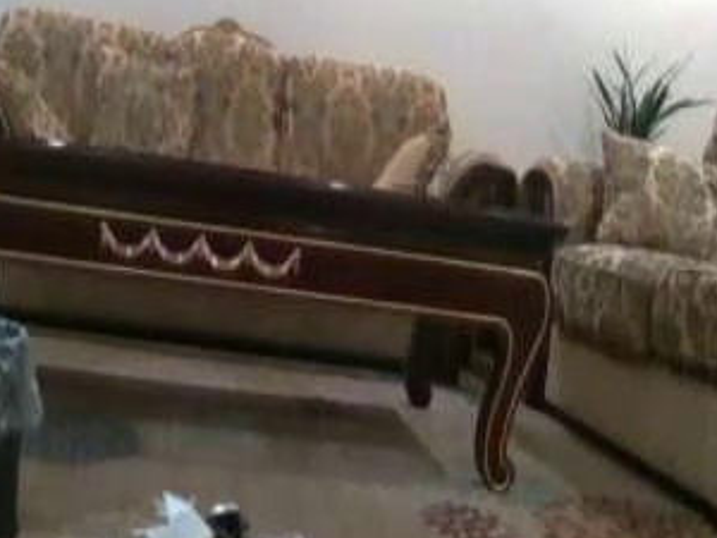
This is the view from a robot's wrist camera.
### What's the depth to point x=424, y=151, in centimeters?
313 cm.

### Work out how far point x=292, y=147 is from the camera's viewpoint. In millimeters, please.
3401 mm.

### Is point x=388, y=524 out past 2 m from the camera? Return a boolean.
False

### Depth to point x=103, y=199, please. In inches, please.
65 in.

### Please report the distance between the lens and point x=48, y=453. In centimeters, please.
158 cm.

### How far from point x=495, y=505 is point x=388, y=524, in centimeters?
32 cm.

